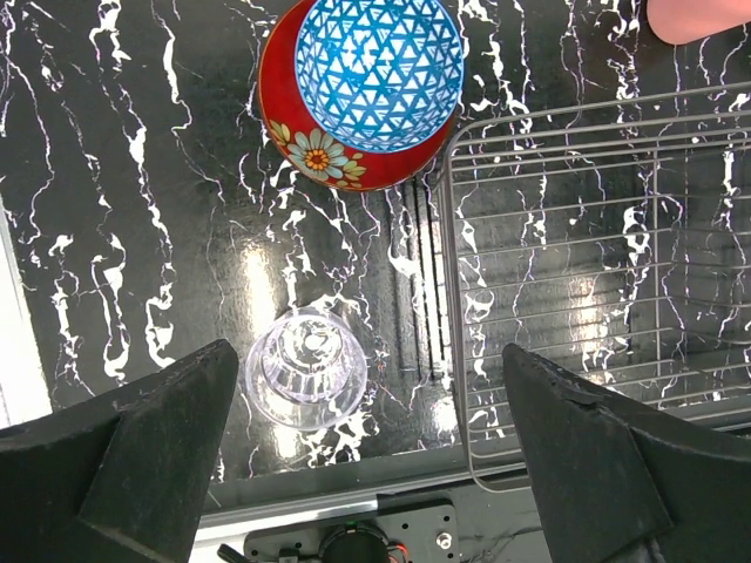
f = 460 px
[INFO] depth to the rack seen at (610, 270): 0.423 m
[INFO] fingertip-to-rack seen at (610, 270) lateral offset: 0.218 m right
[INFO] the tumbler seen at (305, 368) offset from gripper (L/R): 0.062 m left
